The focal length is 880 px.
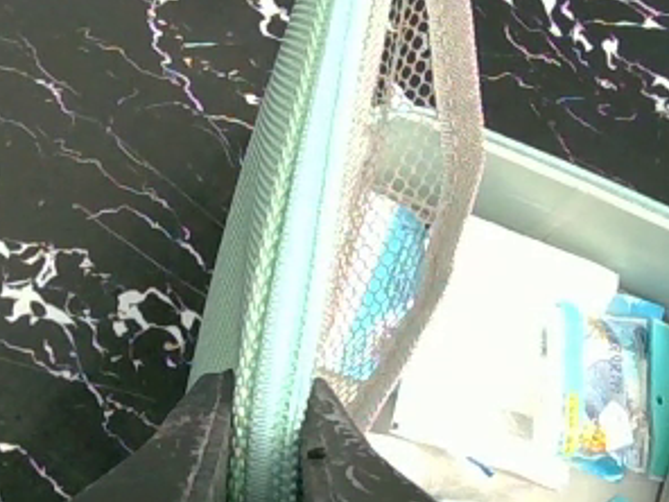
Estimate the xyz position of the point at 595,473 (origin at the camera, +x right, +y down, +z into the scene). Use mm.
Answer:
(123, 106, 422)

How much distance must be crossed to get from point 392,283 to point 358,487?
32.9 cm

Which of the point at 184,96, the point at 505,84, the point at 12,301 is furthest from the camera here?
the point at 505,84

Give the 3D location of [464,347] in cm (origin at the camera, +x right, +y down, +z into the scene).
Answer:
(5.9, 4.4, 40.6)

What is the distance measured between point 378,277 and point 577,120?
0.573 ft

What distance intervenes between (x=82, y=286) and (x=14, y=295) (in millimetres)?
33

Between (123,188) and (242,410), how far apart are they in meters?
0.357

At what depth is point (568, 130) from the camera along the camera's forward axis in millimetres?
515

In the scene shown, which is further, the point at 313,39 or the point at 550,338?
the point at 550,338

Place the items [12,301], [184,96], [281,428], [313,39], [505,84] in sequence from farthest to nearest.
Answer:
1. [505,84]
2. [184,96]
3. [12,301]
4. [313,39]
5. [281,428]

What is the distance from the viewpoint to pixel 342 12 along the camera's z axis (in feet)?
0.453

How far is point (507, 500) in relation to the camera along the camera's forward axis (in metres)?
0.409

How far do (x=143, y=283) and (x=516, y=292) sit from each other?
18.3 centimetres

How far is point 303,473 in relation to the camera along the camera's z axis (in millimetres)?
105

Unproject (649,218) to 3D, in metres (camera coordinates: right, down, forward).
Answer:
(0.142, -0.014, 0.408)

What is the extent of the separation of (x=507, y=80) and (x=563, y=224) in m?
0.126

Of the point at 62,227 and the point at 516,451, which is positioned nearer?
the point at 516,451

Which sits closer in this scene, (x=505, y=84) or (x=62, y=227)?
(x=62, y=227)

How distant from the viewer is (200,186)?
1.527 ft

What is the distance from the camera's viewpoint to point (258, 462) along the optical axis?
116mm

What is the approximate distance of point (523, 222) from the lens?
438 millimetres

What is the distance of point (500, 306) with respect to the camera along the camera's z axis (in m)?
0.414

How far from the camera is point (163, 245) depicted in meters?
0.449
